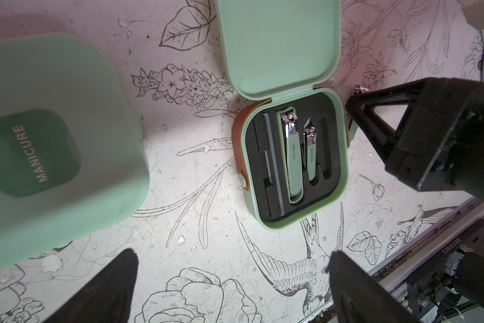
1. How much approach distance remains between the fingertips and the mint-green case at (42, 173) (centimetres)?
4
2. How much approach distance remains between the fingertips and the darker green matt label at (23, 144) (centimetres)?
4
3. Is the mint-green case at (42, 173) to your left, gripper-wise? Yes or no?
yes
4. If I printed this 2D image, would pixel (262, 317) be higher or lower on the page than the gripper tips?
lower
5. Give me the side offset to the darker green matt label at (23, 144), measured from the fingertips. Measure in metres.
0.11 left
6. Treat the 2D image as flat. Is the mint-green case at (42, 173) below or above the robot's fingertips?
above
